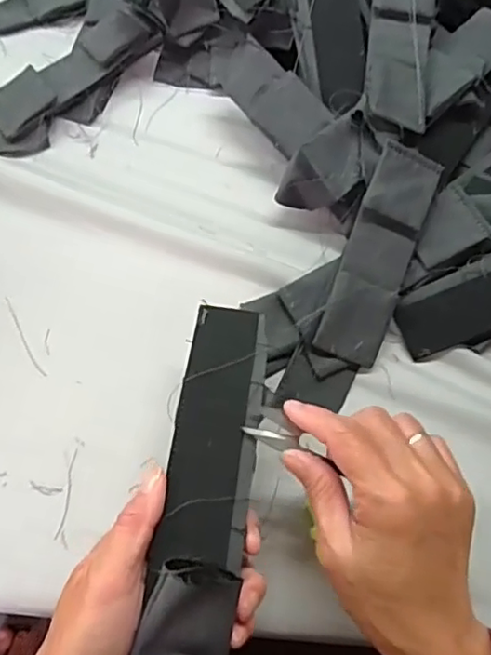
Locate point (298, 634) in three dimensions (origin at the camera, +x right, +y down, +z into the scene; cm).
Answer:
(3.2, 17.9, 35.5)

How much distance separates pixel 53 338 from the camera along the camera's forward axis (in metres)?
0.434

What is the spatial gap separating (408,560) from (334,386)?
0.146 metres

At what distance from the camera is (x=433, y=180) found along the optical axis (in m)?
0.407

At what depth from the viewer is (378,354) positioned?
1.351 feet

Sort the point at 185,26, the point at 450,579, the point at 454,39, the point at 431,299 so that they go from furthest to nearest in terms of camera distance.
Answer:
1. the point at 185,26
2. the point at 454,39
3. the point at 431,299
4. the point at 450,579

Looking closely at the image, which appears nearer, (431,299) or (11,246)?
(431,299)

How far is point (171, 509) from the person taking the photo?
0.316m

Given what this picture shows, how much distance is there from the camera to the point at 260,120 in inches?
17.54

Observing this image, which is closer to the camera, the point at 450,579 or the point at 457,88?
the point at 450,579

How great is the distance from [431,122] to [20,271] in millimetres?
323

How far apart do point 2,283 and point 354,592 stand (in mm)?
321

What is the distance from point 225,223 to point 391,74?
164 millimetres

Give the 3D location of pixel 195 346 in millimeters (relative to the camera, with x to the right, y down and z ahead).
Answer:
(-29, 11, 362)

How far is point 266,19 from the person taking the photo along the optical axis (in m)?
0.478

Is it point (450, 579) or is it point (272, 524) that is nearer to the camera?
point (450, 579)

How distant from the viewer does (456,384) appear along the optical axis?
40.2 centimetres

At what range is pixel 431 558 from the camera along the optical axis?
0.281 m

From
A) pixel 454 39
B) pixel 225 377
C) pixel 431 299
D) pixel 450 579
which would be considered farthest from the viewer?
pixel 454 39

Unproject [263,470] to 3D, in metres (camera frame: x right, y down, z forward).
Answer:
(0.012, 0.091, 0.387)

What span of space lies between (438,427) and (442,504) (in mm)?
117

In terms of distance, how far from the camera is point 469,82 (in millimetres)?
433

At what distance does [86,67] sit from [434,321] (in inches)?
13.90
